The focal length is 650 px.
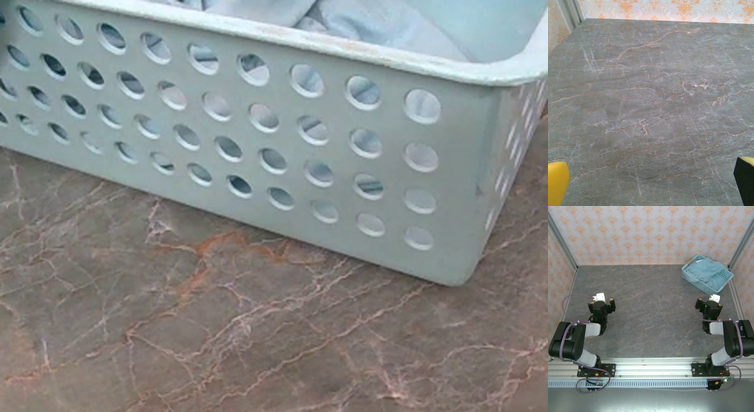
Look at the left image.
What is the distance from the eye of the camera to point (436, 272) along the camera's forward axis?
0.189m

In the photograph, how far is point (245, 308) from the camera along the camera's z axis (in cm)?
20.1

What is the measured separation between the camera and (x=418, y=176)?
162 millimetres

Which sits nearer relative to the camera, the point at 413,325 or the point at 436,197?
the point at 436,197

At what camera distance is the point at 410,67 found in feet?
0.448

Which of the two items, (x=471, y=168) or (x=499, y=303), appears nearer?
(x=471, y=168)

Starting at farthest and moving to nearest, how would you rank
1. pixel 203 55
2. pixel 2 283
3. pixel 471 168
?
pixel 2 283 → pixel 203 55 → pixel 471 168

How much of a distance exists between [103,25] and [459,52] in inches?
6.05

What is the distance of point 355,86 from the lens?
0.153 m

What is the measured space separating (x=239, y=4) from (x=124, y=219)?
97 millimetres

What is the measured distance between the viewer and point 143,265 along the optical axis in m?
0.219

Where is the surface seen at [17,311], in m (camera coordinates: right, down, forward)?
(-0.082, 0.034, 0.212)

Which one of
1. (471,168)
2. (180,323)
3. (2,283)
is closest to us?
(471,168)

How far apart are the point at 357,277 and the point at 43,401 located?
100 millimetres

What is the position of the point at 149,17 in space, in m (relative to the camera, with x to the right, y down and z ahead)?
(-0.030, -0.046, 0.166)

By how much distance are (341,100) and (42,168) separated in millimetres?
150

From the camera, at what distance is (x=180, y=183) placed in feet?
0.724

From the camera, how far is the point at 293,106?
0.545 feet

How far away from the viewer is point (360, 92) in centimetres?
15.3

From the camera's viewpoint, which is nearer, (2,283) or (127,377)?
(127,377)

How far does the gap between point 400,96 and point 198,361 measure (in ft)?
0.317

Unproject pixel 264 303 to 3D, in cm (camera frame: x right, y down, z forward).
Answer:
(-0.3, 3.1, 20.1)

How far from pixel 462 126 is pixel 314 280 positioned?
0.080 metres
